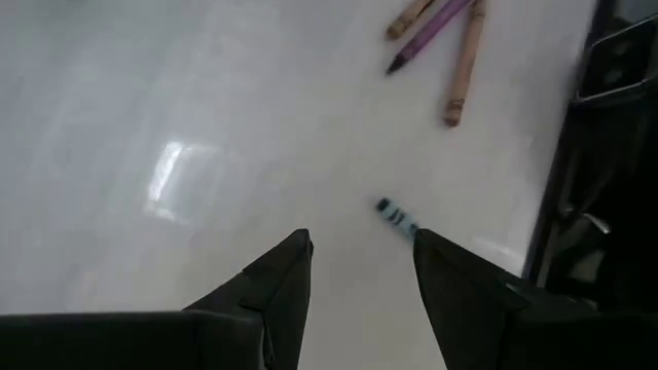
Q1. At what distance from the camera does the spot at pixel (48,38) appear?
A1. The scene depth at the spot at pixel (48,38) is 158 millimeters.

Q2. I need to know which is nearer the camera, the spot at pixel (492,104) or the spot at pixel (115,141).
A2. Of the spot at pixel (492,104) and the spot at pixel (115,141), the camera is closer to the spot at pixel (115,141).

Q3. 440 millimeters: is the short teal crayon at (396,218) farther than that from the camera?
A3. No.

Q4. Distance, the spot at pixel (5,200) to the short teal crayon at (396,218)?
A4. Going straight from the spot at pixel (5,200) to the short teal crayon at (396,218) covers 187 millimeters.

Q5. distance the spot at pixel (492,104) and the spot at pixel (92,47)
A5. The distance separating the spot at pixel (492,104) and the spot at pixel (92,47) is roughly 227 millimeters.

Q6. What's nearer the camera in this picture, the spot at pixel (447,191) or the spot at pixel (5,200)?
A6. Comparing how far the spot at pixel (447,191) and the spot at pixel (5,200) are from the camera, the nearer is the spot at pixel (5,200).

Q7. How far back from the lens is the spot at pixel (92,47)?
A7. Seen from the camera, the spot at pixel (92,47) lies at a depth of 162 millimeters.

